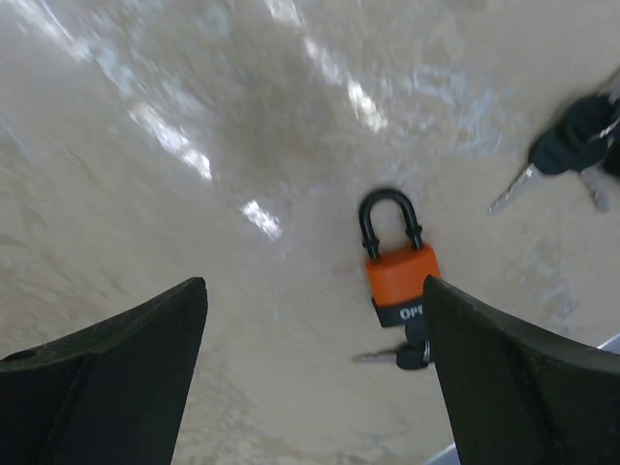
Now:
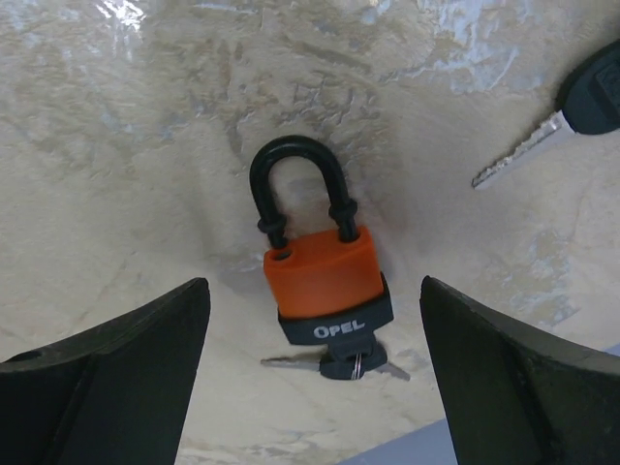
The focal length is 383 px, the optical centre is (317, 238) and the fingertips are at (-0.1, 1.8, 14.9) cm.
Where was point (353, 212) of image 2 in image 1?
[419, 231]
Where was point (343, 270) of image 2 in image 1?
[415, 269]
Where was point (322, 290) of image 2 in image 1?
[402, 282]
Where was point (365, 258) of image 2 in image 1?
[428, 261]
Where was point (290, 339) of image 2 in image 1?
[382, 323]
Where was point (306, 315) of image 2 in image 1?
[393, 302]
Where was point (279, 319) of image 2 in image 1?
[375, 307]
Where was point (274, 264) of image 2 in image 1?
[372, 268]
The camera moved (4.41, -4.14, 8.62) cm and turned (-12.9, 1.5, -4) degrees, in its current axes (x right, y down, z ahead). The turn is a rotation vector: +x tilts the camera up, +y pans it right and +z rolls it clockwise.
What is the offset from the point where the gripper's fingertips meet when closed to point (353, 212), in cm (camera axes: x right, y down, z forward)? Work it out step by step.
Match in image 1: (419, 231)
Lens distortion: small
With the camera's turn undone = (419, 231) rotated by (12.9, -1.5, 4) degrees = (414, 150)
Shift in y = 150 − 212 = -62 px
Pixels from centre = 150 − 238 = -88 px
Depth = (focal length × move down − pixels from centre × move ahead) / shift = (383 × (-4.14) − (-88) × 8.62) / (-62) = (-1585.62 − (-758.56)) / (-62) = -827.06 / (-62) = 13.3 cm
Right of the camera = (x − centre x) × depth / focal length = (353 − 317) × 13.3 / 383 = 1.3 cm
Down from the camera = (y − centre y) × depth / focal length = (212 − 238) × 13.3 / 383 = -0.9 cm
Offset = (right, down, depth) − fingertips = (1.3, -0.9, 13.3) − (-0.1, 1.8, 14.9) = (1.4, -2.7, -1.6) cm
If I closed now, would that point be between the fingertips? no
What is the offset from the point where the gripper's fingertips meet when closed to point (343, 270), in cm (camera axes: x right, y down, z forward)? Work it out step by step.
Match in image 1: (415, 269)
Lens distortion: small
With the camera's turn undone = (415, 269) rotated by (12.9, -1.5, 4) degrees = (405, 189)
Shift in y = 189 − 270 = -81 px
Pixels from centre = 189 − 238 = -49 px
Depth = (focal length × move down − pixels from centre × move ahead) / shift = (383 × (-4.14) − (-49) × 8.62) / (-81) = (-1585.62 − (-422.38)) / (-81) = -1163.24 / (-81) = 14.4 cm
Right of the camera = (x − centre x) × depth / focal length = (343 − 317) × 14.4 / 383 = 1.0 cm
Down from the camera = (y − centre y) × depth / focal length = (270 − 238) × 14.4 / 383 = 1.2 cm
Offset = (right, down, depth) − fingertips = (1.0, 1.2, 14.4) − (-0.1, 1.8, 14.9) = (1.1, -0.6, -0.5) cm
If I closed now, would that point be between the fingertips? yes
